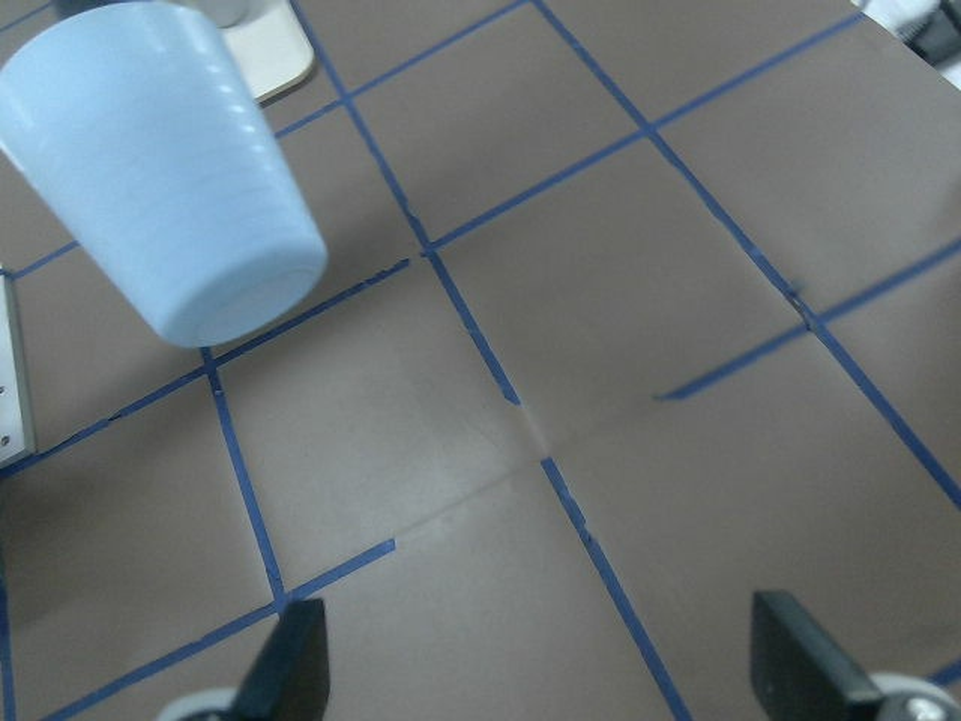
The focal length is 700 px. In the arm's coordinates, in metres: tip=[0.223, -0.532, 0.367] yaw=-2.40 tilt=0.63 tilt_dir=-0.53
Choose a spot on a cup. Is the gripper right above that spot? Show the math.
Cup: at (135, 128)
Where the gripper would land: (619, 686)
Gap right in the image ≈ -0.122 m
Gap up in the image ≈ 0.154 m
Image right, in the arm's axes = (cos(yaw), sin(yaw)) = (cos(-2.40), sin(-2.40)) = (-0.737, -0.675)
Image up, in the arm's axes = (-sin(yaw), cos(yaw)) = (0.675, -0.737)
Move = gap right × image right + gap up × image up = -0.122 × (-0.737, -0.675) + 0.154 × (0.675, -0.737) = (0.194, -0.031) m
New position = tip + move = (0.223, -0.532) + (0.194, -0.031) = (0.417, -0.563) m
Length of the move = √(0.194² + (-0.031)²) = 0.196 m
Lined up (within 0.02 m)? 0.196 ≥ 0.02, so no
